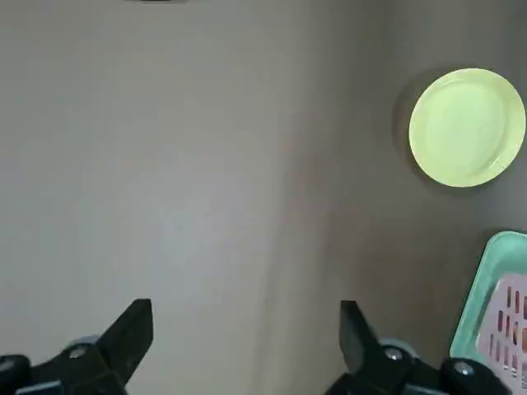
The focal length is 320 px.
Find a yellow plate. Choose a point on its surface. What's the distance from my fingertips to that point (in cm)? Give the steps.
Where the fingertips would meet: at (247, 305), depth ≈ 15.6 cm
Yellow plate: at (467, 126), depth ≈ 51.8 cm
Ahead = object depth - fingertip depth = 51.8 - 15.6 = 36.2 cm
Right of the fingertips ≈ 34.0 cm
Down from the fingertips ≈ -17.5 cm
Distance = √(ahead² + right² + down²) = √(36.2² + 34.0² + (-17.5)²) = 52.7 cm
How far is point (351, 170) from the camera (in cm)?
53.3
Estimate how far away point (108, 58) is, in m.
0.51
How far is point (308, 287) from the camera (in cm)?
56.2
